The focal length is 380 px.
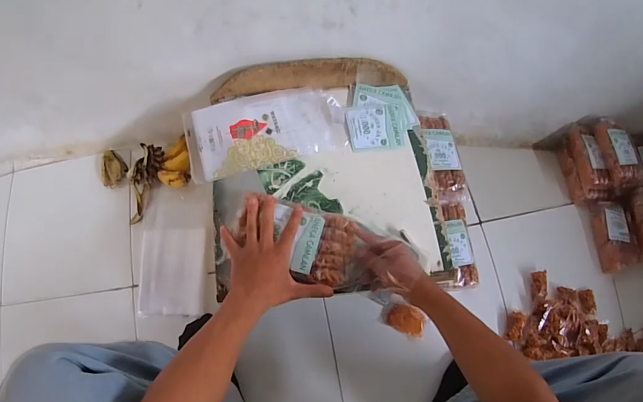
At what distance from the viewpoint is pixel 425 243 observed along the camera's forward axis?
0.621m

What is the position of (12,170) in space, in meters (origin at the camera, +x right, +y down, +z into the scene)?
(-0.871, -0.116, 0.816)

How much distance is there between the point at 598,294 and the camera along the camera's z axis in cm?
76.9

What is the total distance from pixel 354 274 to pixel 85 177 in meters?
0.712

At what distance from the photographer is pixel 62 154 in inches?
33.60

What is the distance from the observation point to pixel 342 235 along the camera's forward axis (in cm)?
57.8

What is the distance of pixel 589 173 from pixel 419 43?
1.896ft

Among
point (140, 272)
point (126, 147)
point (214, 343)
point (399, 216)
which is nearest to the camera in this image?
point (214, 343)

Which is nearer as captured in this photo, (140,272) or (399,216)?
(399,216)

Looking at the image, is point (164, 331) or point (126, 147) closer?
point (164, 331)

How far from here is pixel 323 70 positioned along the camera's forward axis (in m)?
0.696

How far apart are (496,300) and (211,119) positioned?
0.693 m

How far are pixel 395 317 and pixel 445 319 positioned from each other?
30.1 centimetres

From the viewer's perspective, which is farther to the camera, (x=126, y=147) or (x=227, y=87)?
(x=126, y=147)

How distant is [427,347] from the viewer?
2.331 ft

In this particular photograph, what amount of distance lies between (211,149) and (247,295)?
0.294 meters

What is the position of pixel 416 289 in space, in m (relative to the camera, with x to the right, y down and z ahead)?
(0.127, 0.113, 0.476)

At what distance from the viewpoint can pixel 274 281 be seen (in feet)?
1.677

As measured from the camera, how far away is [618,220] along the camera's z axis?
80.0cm

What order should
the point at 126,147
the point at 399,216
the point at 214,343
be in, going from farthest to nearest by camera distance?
the point at 126,147, the point at 399,216, the point at 214,343

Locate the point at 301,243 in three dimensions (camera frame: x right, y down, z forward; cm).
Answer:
(-3.0, 6.3, 56.2)

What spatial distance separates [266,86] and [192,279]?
0.412 metres

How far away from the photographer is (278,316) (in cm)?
68.5
